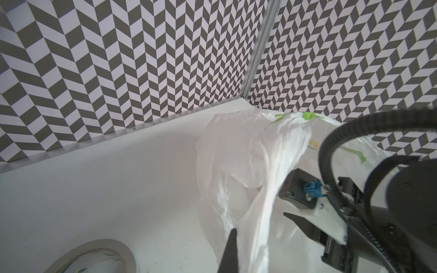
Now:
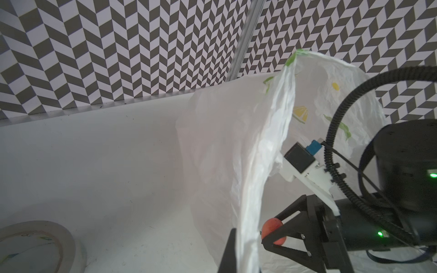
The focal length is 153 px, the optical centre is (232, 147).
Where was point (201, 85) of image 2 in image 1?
[218, 99]
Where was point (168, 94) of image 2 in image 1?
[189, 111]
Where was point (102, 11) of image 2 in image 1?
[137, 47]
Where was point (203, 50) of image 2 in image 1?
[220, 67]
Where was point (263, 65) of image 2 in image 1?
[276, 75]
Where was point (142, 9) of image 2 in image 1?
[169, 40]
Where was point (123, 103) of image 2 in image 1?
[152, 123]
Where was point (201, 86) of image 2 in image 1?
[218, 100]
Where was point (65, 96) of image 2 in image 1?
[106, 123]
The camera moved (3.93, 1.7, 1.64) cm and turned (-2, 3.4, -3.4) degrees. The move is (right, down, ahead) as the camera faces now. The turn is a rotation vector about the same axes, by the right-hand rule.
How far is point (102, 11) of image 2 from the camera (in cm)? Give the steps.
Same point in image 1: (137, 47)
Lens distortion: small, but non-square pixels can throw off triangulation
Depth ≈ 28.4 cm
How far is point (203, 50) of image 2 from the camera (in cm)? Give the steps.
Same point in image 1: (220, 67)
Lens distortion: small, but non-square pixels can throw off triangulation
Depth ≈ 49.8 cm
